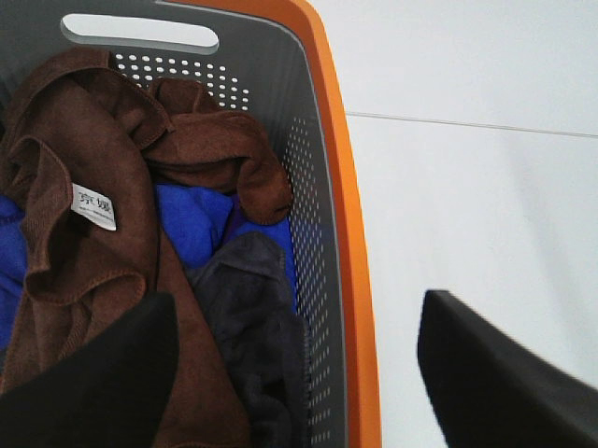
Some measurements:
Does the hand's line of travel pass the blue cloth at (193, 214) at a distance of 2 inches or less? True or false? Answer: False
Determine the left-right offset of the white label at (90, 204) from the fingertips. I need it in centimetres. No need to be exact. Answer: Left by 13 centimetres
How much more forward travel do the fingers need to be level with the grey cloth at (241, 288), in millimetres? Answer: 192 millimetres
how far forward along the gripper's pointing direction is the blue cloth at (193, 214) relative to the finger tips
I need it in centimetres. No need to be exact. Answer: 23 centimetres
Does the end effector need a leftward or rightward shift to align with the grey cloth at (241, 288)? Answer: Left
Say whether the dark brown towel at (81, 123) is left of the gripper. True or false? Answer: True
